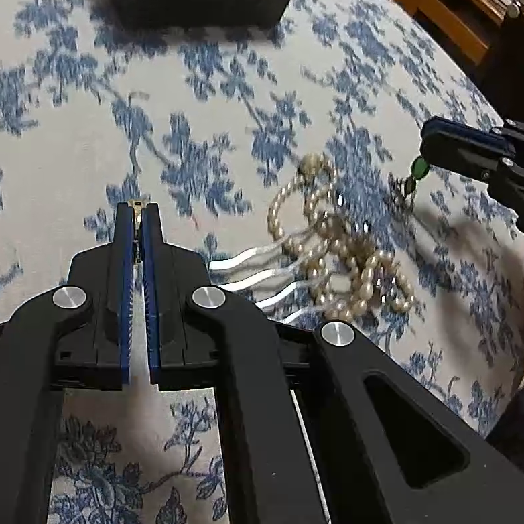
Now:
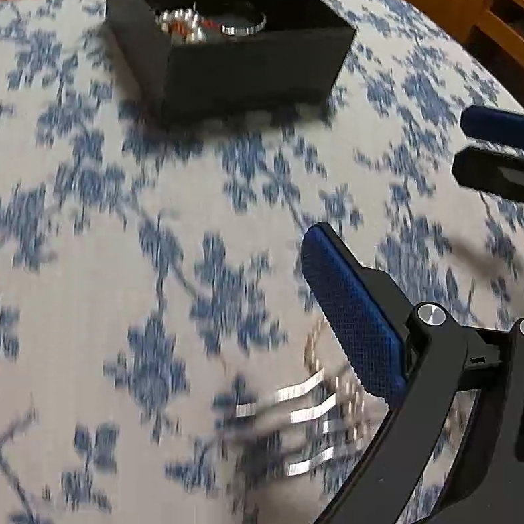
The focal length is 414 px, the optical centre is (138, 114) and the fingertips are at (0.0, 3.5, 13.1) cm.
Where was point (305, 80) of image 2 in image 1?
[258, 3]
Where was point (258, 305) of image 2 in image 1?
[223, 176]
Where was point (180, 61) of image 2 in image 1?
out of view
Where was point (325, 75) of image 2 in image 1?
[276, 2]
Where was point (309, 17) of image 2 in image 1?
out of view
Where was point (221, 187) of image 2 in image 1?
[184, 79]
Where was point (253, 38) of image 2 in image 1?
out of view
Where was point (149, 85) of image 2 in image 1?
out of view
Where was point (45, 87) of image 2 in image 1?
out of view
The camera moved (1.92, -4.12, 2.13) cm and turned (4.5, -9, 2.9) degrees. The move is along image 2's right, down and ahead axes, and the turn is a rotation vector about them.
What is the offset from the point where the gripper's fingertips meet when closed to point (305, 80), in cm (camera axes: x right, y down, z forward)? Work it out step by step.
Match in image 1: (258, 3)
Lens distortion: too large to triangulate
Depth ≈ 24.3 cm
Right of the camera ≈ 10.4 cm
Down from the camera ≈ -2.1 cm
Offset = (right, down, depth) − fingertips = (10.4, -2.1, 24.3) − (0.0, 3.5, 13.1) = (10.4, -5.6, 11.2) cm
Would the fingertips close on that exact spot? no
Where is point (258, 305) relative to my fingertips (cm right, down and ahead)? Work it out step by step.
Match in image 1: (223, 176)
Lens distortion: too large to triangulate
Depth ≈ 15.8 cm
Right of the camera ≈ 5.2 cm
Down from the camera ≈ 8.2 cm
Offset = (right, down, depth) − fingertips = (5.2, 8.2, 15.8) − (0.0, 3.5, 13.1) = (5.2, 4.7, 2.7) cm
Would the fingertips close on that exact spot? no
